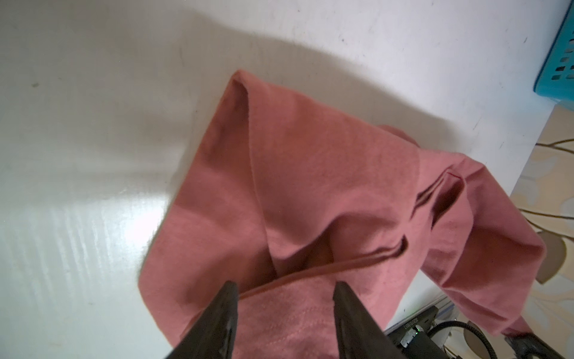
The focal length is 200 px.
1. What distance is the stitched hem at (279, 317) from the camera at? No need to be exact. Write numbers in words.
one hundred one millimetres
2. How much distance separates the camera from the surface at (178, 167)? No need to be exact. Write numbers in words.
one hundred eighteen millimetres
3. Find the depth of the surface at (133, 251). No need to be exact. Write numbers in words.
one hundred twenty-two millimetres
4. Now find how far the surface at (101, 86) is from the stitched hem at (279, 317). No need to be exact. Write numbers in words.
one hundred thirty-three millimetres
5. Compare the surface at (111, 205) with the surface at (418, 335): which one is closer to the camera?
the surface at (111, 205)
